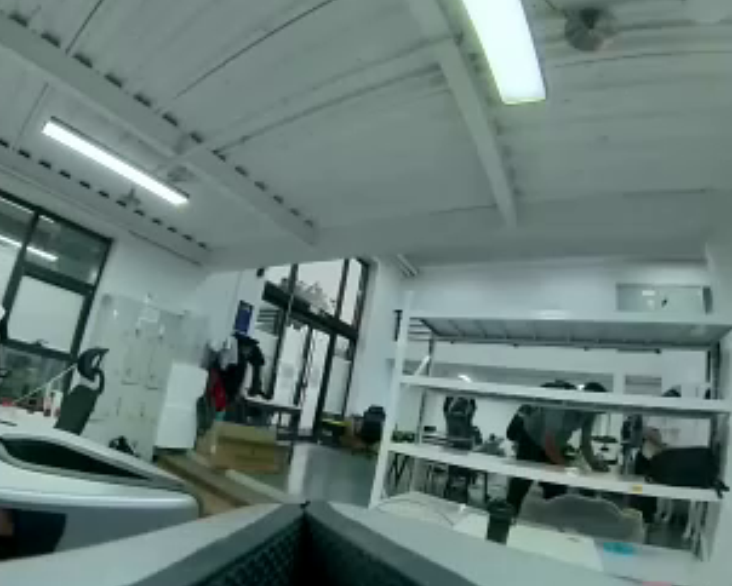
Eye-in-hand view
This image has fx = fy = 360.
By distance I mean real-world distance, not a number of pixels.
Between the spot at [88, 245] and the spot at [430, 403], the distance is 421 cm.
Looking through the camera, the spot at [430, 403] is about 284 cm away.
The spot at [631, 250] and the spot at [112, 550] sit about 353 cm from each other.
